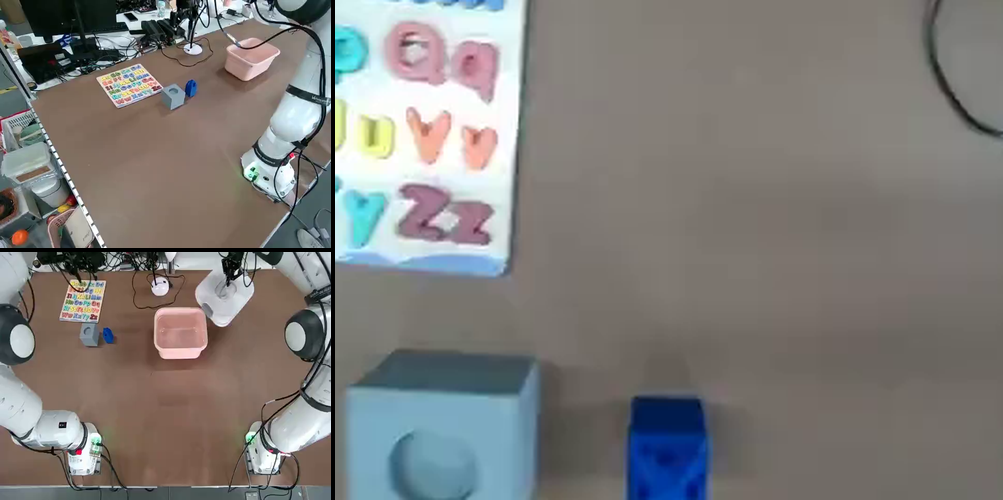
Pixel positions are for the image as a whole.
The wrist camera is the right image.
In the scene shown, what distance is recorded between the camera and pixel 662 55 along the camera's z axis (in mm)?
439

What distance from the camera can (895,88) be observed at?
448mm

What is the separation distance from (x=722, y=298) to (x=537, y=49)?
0.187 meters

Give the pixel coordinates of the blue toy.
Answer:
[669, 454]

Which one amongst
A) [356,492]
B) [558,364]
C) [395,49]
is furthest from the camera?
[558,364]

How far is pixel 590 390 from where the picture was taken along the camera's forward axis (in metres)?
0.463

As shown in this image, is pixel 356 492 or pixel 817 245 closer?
pixel 356 492

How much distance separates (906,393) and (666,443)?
0.174 metres

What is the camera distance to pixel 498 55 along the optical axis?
0.431 meters

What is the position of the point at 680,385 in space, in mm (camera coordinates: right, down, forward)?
(7, 87, 465)

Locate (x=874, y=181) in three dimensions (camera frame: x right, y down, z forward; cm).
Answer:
(12.8, -4.1, 45.4)

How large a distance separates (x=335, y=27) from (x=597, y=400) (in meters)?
0.269

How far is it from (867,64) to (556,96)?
0.615 feet

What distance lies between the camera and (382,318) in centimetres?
45.2

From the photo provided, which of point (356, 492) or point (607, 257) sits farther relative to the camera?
point (607, 257)

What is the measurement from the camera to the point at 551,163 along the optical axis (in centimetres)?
44.5

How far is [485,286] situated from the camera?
0.452 meters

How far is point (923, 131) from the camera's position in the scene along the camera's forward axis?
0.452 meters

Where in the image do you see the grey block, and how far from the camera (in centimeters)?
[442,450], 39.3 centimeters
